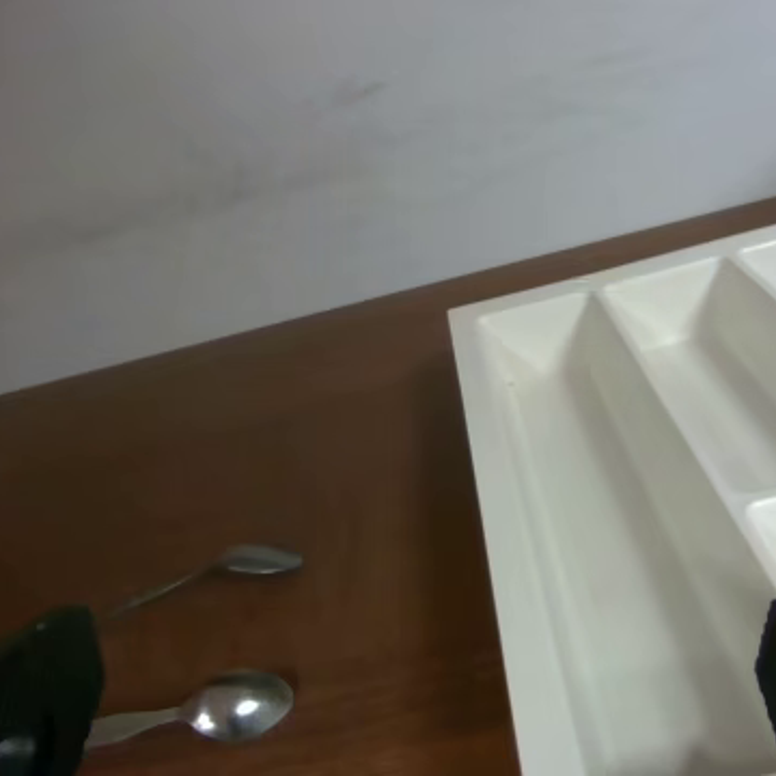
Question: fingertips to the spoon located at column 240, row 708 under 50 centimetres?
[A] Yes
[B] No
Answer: [A]

